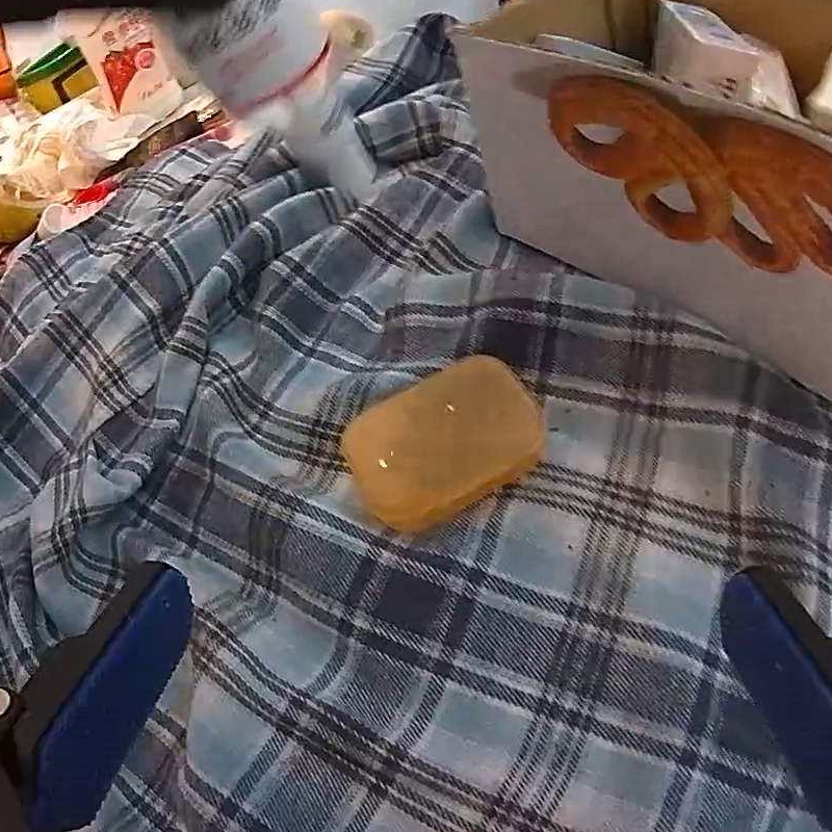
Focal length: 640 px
the amber soap case, width
Maybe 63 mm.

How far into the scene is the cardboard box, counting from the camera?
I'd estimate 169 mm.

